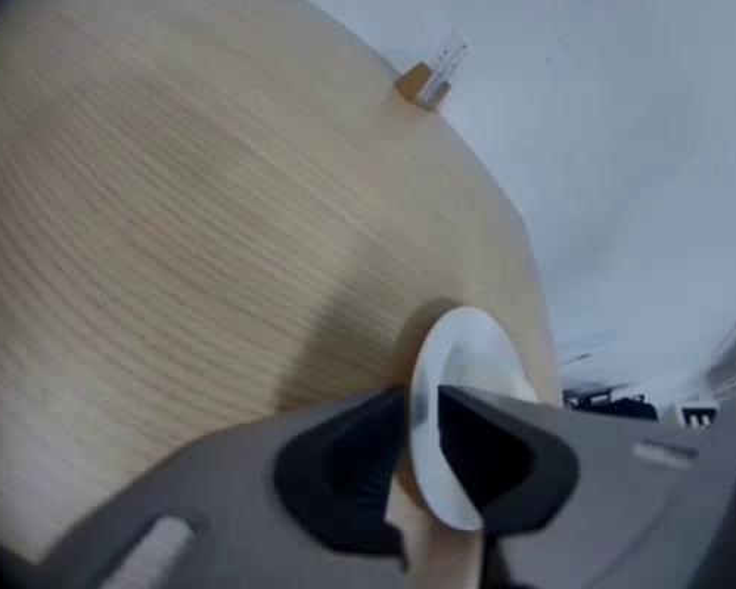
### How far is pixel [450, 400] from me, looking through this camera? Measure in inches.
Roughly 3.3 in.

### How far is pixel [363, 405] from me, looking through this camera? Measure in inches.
Roughly 3.3 in.

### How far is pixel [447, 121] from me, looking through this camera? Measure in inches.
Roughly 14.1 in.

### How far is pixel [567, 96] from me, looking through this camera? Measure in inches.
Roughly 8.8 in.

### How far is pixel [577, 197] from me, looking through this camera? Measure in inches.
Roughly 14.1 in.

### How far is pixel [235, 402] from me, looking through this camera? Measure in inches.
Roughly 2.6 in.

